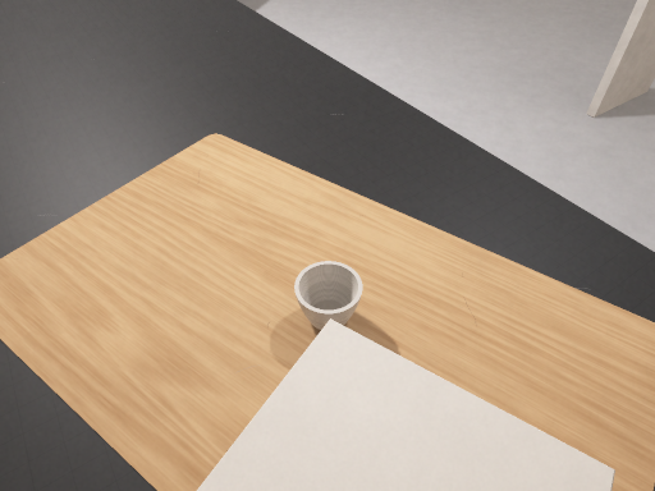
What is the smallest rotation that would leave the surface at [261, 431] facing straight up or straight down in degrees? 0 deg
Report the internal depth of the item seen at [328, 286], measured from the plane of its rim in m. 0.031 metres
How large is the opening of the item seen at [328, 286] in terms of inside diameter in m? 0.041 metres
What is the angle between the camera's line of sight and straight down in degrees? 45 deg
